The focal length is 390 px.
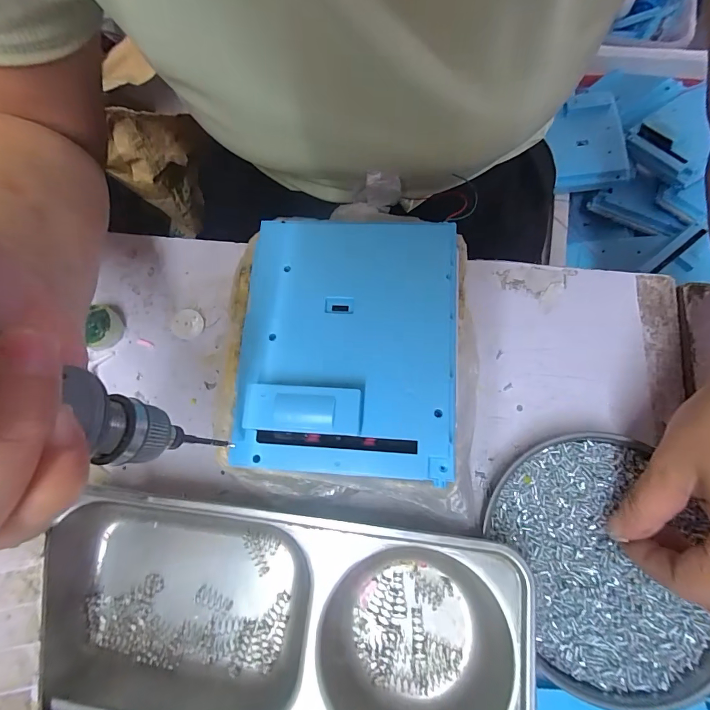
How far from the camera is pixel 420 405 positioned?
20.9cm

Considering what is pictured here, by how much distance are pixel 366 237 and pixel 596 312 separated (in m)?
0.177

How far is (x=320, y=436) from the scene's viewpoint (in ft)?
0.737

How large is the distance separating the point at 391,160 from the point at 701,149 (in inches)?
21.76

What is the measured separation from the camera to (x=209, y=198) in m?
0.433

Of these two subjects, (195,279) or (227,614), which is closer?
(227,614)

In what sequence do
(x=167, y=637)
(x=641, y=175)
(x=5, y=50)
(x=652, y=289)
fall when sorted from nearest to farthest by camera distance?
1. (x=5, y=50)
2. (x=167, y=637)
3. (x=652, y=289)
4. (x=641, y=175)

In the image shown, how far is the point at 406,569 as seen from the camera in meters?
0.236

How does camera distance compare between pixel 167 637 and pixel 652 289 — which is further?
pixel 652 289

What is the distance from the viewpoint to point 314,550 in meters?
0.216

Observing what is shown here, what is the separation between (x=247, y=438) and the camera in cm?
21.3

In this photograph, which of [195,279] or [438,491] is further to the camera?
[195,279]

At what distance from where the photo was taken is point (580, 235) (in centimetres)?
66.4

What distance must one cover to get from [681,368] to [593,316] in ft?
0.213

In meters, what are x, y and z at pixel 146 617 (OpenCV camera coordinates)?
(-0.129, 0.163, 0.239)

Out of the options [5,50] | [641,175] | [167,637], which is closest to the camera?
[5,50]

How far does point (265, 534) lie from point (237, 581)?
33 mm

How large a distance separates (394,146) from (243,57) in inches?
3.70

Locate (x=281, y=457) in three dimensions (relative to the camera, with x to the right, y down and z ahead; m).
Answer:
(-0.040, 0.056, 0.211)

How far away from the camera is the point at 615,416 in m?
0.260

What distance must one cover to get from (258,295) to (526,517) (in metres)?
0.214

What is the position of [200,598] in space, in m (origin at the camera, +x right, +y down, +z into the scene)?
(-0.097, 0.153, 0.242)

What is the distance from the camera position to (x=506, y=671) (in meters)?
0.197
